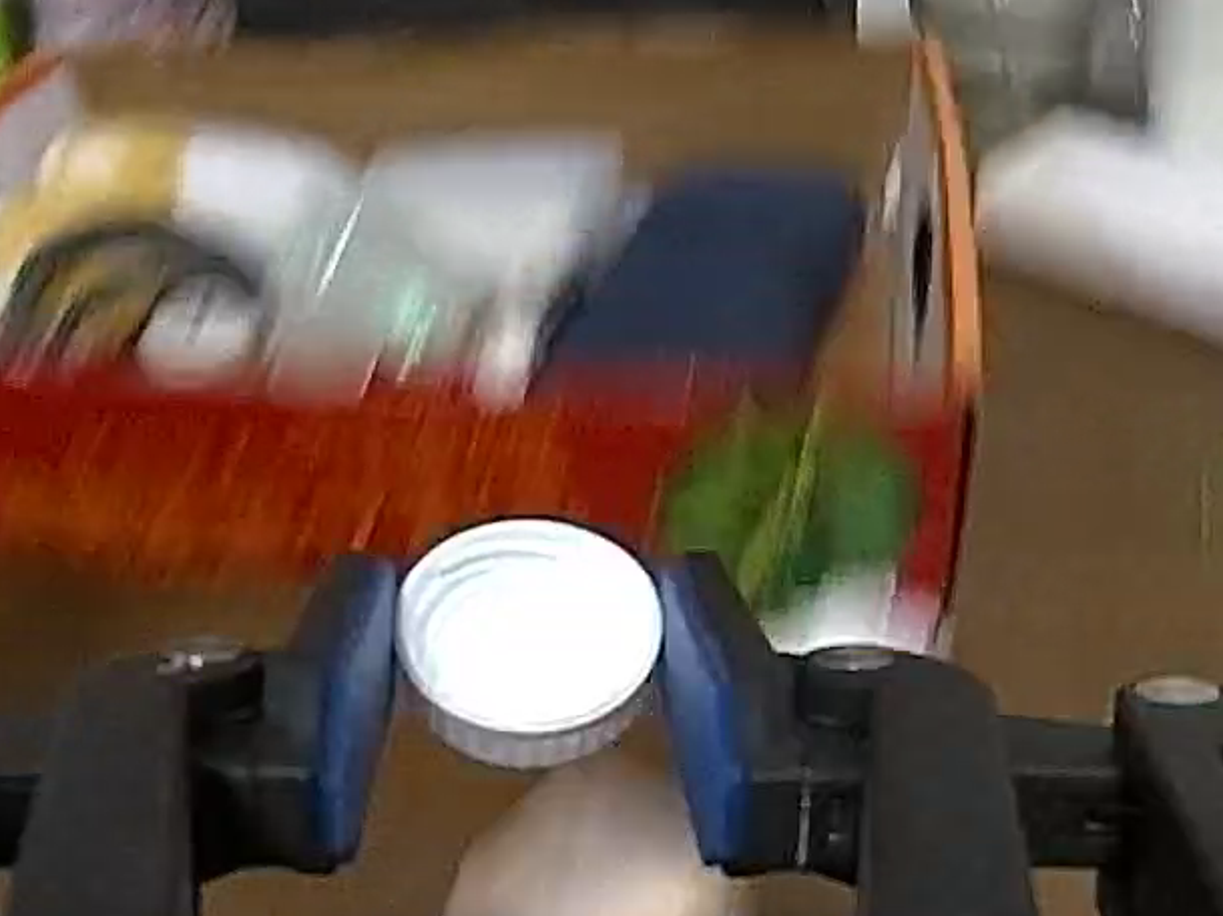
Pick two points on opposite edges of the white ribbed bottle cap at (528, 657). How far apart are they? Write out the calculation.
True size ≈ 2.2 cm
Edge pixels: (528, 519), (528, 772)
Size in the image = 772 − 519 = 253 px
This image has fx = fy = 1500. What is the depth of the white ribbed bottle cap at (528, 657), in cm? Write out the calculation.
Distance from the camera = focal length × true size / size in the image = 1500 × 2.2 / 253 = 13.0 cm
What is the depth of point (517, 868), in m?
0.237
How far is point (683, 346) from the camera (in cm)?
39.0
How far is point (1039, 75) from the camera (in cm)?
53.4
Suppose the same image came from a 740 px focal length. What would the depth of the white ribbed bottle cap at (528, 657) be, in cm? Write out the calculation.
Distance from the camera = focal length × true size / size in the image = 740 × 2.2 / 253 = 6.4 cm
